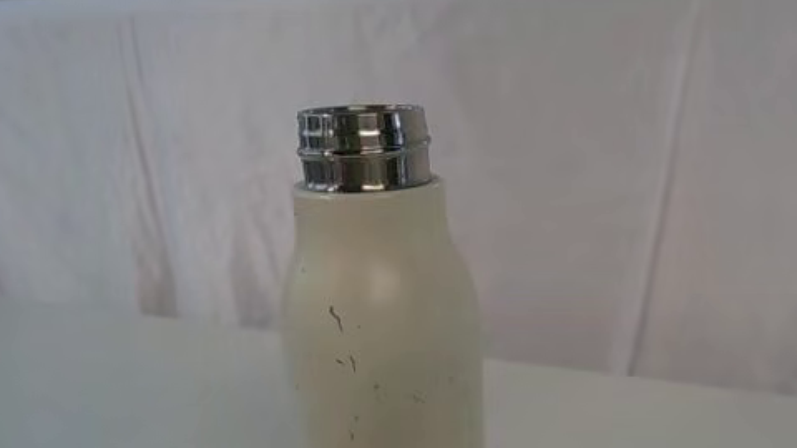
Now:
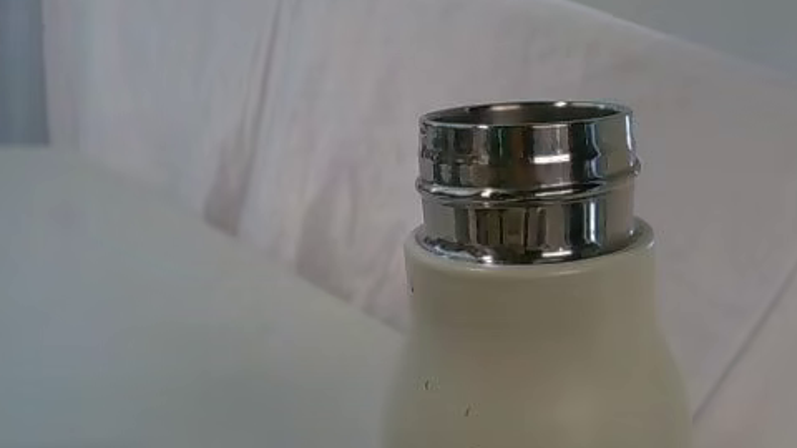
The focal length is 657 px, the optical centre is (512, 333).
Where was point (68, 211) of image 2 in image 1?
[5, 348]
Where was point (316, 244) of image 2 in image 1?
[250, 295]
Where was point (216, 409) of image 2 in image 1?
out of view
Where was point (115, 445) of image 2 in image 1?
out of view
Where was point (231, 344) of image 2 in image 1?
[187, 404]
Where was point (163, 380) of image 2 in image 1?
out of view
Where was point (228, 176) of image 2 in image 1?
[148, 265]
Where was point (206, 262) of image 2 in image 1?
[148, 346]
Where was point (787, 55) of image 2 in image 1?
out of view
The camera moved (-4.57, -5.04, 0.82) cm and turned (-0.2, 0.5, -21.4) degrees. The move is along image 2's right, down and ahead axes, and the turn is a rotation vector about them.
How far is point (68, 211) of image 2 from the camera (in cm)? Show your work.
In image 1: (5, 348)
Lens distortion: small
Corrected for the turn = (5, 348) rotated by (0.2, -0.5, 21.4) degrees = (26, 157)
Shift in y = 157 - 211 = -54 px
Pixels from centre = 157 - 333 = -176 px
Depth = (focal length · move down - pixels from centre · move ahead) / shift = (657 · (-5.04) - (-176) · 0.82) / (-54) = (-3311.28 - (-144.32)) / (-54) = -3166.96 / (-54) = 58.6 cm
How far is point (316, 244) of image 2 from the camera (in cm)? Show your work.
In image 1: (250, 295)
Lens distortion: small
Corrected for the turn = (250, 295) rotated by (0.2, -0.5, 21.4) degrees = (276, 198)
Shift in y = 198 - 244 = -46 px
Pixels from centre = 198 - 333 = -135 px
Depth = (focal length · move down - pixels from centre · move ahead) / shift = (657 · (-5.04) - (-135) · 0.82) / (-46) = (-3311.28 - (-110.7)) / (-46) = -3200.58 / (-46) = 69.6 cm
